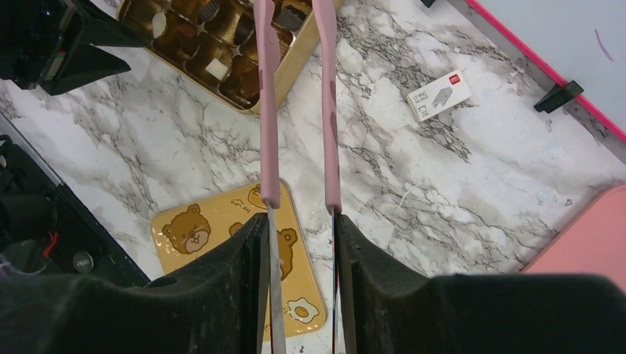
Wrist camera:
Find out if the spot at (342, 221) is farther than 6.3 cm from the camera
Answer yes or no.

Yes

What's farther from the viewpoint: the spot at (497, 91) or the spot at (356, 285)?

The spot at (497, 91)

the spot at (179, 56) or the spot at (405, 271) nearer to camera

The spot at (405, 271)

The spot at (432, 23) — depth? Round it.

Around 32 cm

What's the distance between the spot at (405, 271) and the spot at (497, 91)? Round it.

Around 31 cm

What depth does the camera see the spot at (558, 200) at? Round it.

Around 32 cm

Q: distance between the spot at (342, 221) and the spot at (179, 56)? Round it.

Around 29 cm

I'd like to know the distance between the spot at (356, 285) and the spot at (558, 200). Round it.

Around 34 cm

